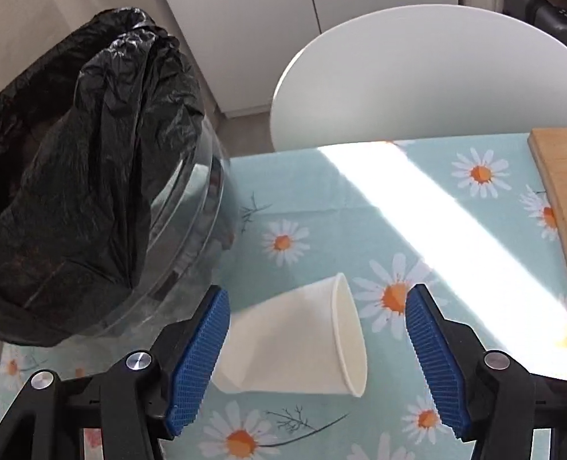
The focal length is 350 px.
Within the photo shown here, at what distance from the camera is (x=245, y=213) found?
316mm

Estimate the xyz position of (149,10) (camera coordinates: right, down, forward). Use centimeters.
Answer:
(-45.8, -70.6, 93.5)

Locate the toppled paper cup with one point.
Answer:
(303, 347)

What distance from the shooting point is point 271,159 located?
1.114 feet

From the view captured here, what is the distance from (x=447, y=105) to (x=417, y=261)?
0.600 feet

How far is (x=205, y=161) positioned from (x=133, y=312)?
0.340ft

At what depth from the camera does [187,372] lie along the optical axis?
8.2 centimetres

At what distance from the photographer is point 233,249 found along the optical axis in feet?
0.906

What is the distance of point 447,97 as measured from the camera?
1.046 feet

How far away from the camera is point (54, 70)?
0.251 m

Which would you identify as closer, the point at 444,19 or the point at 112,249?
the point at 112,249

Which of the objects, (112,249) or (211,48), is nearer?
(112,249)

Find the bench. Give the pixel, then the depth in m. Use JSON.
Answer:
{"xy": [314, 213], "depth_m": 0.296}

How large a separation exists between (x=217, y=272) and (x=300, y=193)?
0.104 meters

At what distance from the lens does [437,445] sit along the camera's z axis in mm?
183

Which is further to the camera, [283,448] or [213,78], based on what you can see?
[213,78]

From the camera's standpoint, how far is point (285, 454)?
0.209 meters

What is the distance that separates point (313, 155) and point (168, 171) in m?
0.200

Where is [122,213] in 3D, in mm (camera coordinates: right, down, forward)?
(-69, -6, 140)
